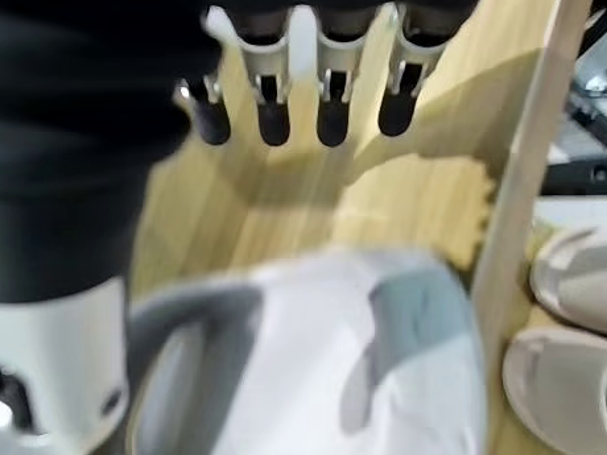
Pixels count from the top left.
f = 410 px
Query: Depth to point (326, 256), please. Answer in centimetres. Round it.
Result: 15 centimetres.
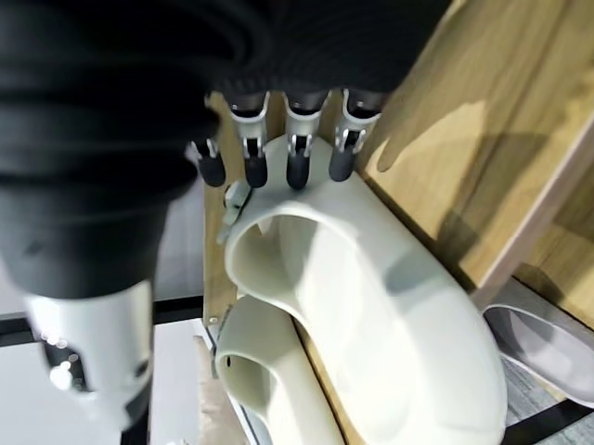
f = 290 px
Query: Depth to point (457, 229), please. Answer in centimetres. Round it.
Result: 11 centimetres.
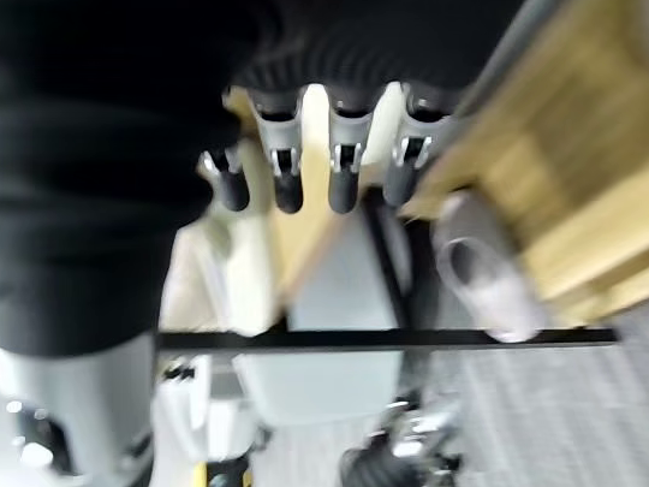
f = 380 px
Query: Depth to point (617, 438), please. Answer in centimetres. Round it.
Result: 70 centimetres.
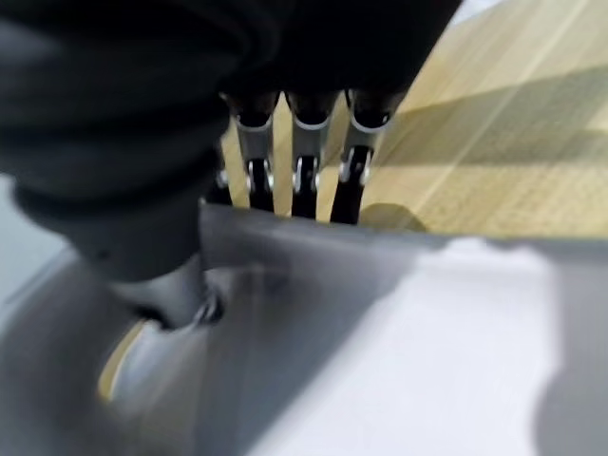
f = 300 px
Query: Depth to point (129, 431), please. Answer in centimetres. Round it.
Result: 11 centimetres.
